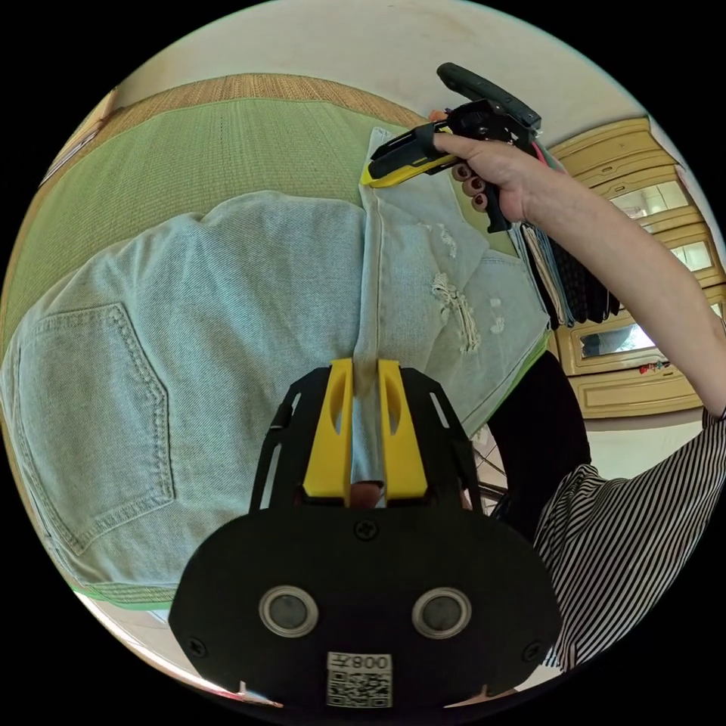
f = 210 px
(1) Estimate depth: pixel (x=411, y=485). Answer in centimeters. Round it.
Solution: 6cm.
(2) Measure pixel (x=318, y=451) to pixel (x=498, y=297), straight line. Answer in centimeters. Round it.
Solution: Roughly 45cm in a straight line.
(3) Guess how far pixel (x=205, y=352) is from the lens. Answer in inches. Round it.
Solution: I'd say 5in.
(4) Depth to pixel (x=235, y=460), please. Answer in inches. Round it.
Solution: It's 5in away.
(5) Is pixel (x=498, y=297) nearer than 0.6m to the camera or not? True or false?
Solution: true
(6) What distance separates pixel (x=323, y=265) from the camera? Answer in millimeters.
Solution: I'd estimate 184mm.
